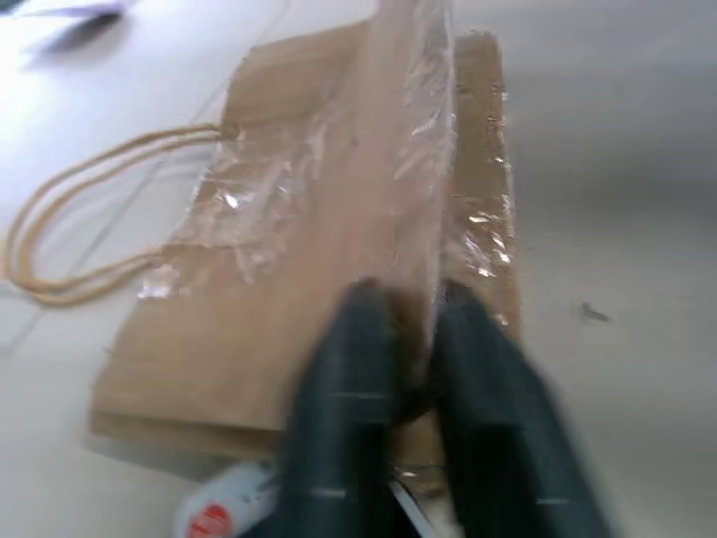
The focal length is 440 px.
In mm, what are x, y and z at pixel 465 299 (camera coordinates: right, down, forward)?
(18, 5, 77)

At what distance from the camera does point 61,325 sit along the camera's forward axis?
17.0 cm

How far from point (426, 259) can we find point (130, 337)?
11.0 centimetres

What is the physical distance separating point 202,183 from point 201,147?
1.39 inches

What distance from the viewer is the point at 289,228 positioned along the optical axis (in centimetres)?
16.0

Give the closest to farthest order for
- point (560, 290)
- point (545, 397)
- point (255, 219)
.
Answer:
1. point (545, 397)
2. point (560, 290)
3. point (255, 219)

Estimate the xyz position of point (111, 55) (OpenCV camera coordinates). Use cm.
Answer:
(-20.1, -17.4, 35.0)

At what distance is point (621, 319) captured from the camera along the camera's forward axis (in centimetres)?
12.1

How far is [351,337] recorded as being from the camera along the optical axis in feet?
0.229

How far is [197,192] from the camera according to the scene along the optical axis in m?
0.195

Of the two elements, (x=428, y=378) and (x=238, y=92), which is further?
(x=238, y=92)

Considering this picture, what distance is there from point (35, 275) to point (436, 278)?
194mm

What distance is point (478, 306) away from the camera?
7.6cm

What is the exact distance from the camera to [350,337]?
0.070m

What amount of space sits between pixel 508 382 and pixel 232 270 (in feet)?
0.367

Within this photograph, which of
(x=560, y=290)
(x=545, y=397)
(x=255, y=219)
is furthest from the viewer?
(x=255, y=219)

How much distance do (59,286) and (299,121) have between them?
126 mm

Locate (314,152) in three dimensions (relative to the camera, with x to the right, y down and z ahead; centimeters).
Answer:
(-1.9, -4.9, 18.4)

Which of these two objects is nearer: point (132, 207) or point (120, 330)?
point (120, 330)

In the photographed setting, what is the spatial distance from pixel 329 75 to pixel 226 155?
6.1 centimetres

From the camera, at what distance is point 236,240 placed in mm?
164

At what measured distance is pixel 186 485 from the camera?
0.383ft

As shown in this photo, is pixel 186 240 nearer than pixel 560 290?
No
